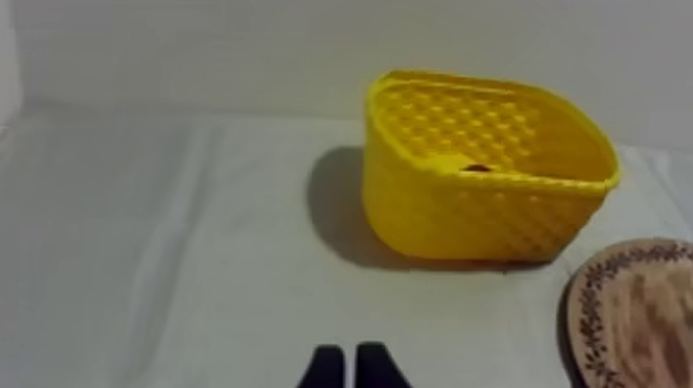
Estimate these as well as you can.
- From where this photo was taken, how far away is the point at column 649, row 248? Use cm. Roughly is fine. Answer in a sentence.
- The camera depth at the point at column 649, row 248 is 55cm.
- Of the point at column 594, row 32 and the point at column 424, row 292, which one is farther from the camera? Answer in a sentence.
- Of the point at column 424, row 292 and the point at column 594, row 32, the one with the larger depth is the point at column 594, row 32.
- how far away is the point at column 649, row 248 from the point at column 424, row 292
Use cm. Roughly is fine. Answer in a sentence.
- The Euclidean distance from the point at column 424, row 292 to the point at column 649, row 248 measures 26cm.
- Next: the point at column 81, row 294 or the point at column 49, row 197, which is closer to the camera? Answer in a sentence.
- Of the point at column 81, row 294 and the point at column 49, row 197, the camera is closer to the point at column 81, row 294.
